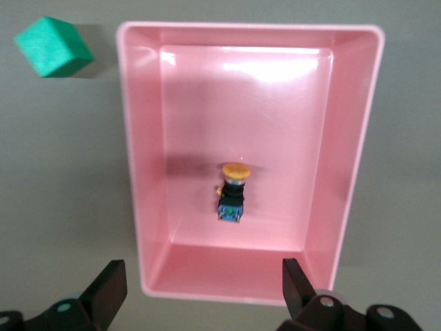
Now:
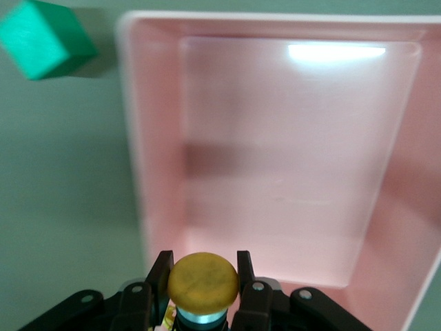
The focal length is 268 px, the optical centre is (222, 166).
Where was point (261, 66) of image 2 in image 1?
[221, 68]
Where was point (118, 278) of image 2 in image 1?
[104, 260]
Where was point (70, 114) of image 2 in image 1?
[68, 108]
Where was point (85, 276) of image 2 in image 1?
[73, 260]
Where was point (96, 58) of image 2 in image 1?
[93, 63]
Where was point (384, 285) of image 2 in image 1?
[325, 237]
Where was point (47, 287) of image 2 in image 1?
[36, 276]
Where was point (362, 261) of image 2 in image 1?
[311, 225]
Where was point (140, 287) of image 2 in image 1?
on the gripper
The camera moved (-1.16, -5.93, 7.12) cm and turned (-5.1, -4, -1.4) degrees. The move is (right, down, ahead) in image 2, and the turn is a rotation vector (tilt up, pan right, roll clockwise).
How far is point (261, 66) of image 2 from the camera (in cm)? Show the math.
Match in image 1: (221, 68)
Lens distortion: small
With the camera's turn undone = (221, 68) rotated by (5.1, 4, 1.4) degrees = (243, 40)
Disparity in y = 40 - 66 = -26 px
Pixels from centre = 40 - 166 = -126 px
Depth = (focal length × move down - pixels from centre × move ahead) / disparity = (268 × (-5.93) - (-126) × 7.12) / (-26) = (-1589.24 - (-897.12)) / (-26) = -692.12 / (-26) = 26.6 cm
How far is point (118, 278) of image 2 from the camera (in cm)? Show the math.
Match in image 1: (104, 260)
Lens distortion: small
With the camera's turn undone = (104, 260) rotated by (5.1, 4, 1.4) degrees = (127, 229)
Disparity in y = 229 - 278 = -49 px
Pixels from centre = 229 - 166 = 63 px
Depth = (focal length × move down - pixels from centre × move ahead) / disparity = (268 × (-5.93) - 63 × 7.12) / (-49) = (-1589.24 - 448.56) / (-49) = -2037.8 / (-49) = 41.6 cm
